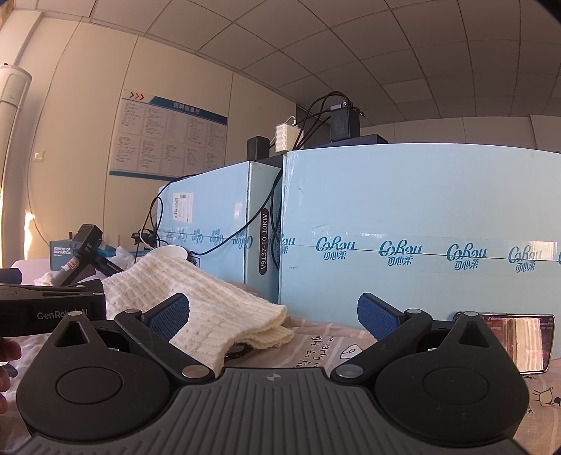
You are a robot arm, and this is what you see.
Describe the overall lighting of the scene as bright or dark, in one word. Bright
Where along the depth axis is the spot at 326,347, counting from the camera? Approx. 28.6 cm.
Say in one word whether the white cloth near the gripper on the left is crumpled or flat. Crumpled
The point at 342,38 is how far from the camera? Approx. 189.1 cm.
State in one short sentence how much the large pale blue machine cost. The photo can't show what the machine cost.
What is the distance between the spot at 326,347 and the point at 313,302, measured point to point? Approx. 7.8 cm.
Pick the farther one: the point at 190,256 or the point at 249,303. The point at 190,256.
